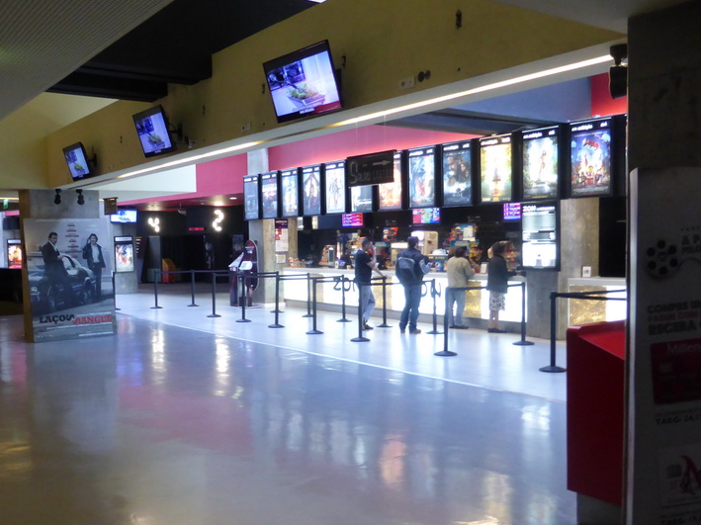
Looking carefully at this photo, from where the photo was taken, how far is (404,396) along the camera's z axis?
713 centimetres

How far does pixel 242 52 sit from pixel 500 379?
463cm

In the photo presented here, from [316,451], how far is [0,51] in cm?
370

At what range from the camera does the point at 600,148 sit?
8403 millimetres

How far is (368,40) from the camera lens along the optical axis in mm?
5722

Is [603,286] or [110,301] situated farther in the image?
[110,301]

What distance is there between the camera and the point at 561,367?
8429 millimetres

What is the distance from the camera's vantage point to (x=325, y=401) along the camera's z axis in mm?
6981

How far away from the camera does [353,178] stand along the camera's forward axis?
7.63 m

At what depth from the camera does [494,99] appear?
9.95 metres

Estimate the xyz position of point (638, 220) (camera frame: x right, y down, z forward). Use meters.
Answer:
(1.18, -0.17, 2.90)

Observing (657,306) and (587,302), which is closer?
(657,306)

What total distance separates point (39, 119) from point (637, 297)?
11744 mm

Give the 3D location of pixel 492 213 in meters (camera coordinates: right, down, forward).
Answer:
(2.69, -0.93, 13.16)

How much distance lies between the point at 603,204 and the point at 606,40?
6.70 m

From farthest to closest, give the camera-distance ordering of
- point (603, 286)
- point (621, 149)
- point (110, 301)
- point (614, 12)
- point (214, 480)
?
point (110, 301)
point (603, 286)
point (621, 149)
point (214, 480)
point (614, 12)

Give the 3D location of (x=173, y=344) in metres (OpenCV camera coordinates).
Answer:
(-2.91, 1.35, 10.97)

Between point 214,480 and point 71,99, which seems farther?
point 71,99

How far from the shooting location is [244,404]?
22.6 feet

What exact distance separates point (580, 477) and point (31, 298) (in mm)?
10273

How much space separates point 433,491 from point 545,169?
543cm

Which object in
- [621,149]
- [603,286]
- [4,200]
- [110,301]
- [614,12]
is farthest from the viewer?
[4,200]

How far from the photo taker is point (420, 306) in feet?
44.2
